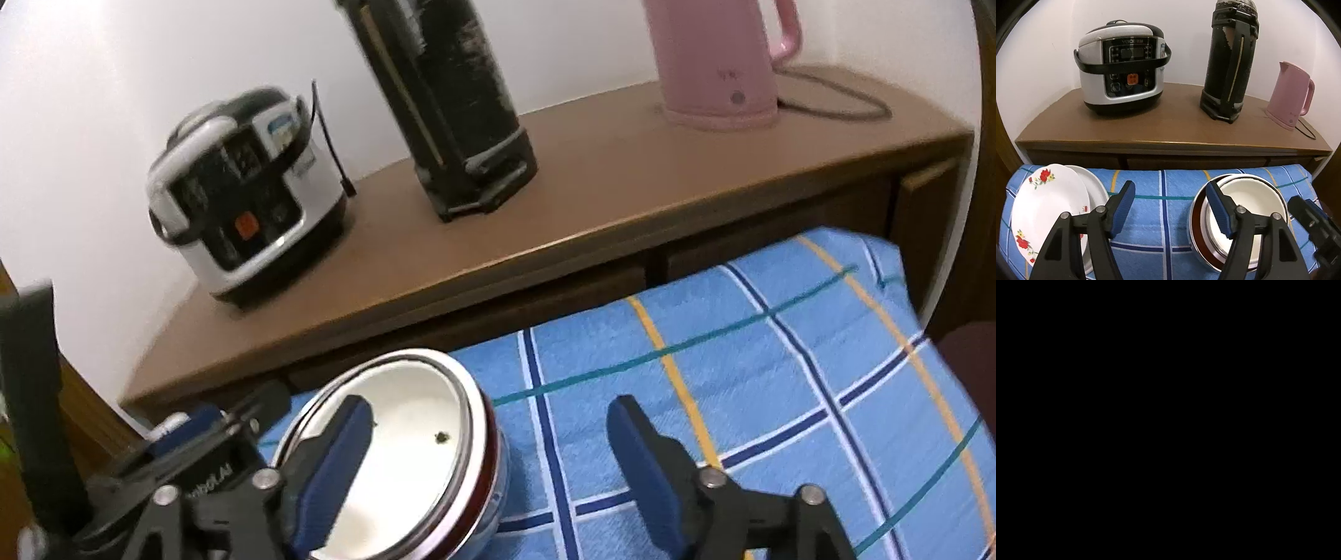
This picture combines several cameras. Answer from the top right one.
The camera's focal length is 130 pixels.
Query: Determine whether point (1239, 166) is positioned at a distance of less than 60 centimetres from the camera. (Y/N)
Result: Y.
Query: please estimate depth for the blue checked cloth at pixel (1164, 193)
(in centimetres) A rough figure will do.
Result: 19 centimetres.
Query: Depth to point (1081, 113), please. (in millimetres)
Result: 278 millimetres.
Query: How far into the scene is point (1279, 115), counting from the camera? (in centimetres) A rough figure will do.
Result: 33 centimetres.
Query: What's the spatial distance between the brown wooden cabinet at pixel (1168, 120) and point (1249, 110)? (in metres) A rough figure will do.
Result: 0.30 metres.
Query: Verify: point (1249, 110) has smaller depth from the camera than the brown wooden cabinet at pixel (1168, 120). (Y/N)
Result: N.
